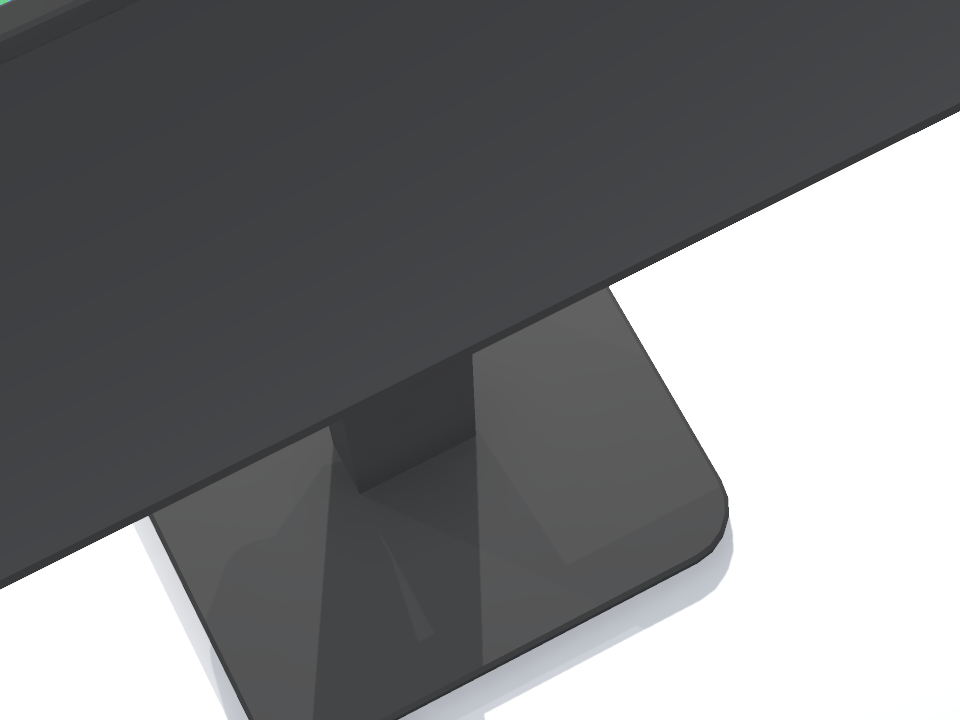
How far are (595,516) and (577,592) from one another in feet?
0.109

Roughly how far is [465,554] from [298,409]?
0.582 ft

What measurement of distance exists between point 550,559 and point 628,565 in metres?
0.032

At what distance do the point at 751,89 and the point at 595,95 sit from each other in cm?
7.9

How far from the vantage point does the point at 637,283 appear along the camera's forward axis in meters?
0.974

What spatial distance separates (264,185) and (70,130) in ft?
0.285

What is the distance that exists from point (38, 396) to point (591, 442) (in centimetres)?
34.2

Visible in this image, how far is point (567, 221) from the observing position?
2.413ft

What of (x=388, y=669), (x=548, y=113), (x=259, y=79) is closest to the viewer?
(x=259, y=79)

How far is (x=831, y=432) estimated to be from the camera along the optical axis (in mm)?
951

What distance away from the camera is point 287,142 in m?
0.580

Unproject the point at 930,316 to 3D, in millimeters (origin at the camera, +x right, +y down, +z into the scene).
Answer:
(196, -19, 967)

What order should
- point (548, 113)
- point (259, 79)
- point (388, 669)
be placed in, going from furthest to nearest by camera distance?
point (388, 669) → point (548, 113) → point (259, 79)

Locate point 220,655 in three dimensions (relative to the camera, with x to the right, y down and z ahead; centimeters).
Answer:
(-10.6, 12.1, 91.3)

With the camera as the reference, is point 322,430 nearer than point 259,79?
No

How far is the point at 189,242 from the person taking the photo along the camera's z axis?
60.5 centimetres

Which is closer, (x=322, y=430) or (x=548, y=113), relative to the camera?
(x=548, y=113)

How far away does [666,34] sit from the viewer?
639mm

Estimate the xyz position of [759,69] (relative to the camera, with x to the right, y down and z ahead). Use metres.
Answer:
(0.088, -0.091, 0.699)

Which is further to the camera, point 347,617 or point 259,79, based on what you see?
point 347,617

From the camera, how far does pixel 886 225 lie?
3.220ft

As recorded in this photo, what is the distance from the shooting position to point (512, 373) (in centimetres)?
95.0

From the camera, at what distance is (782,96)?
731mm
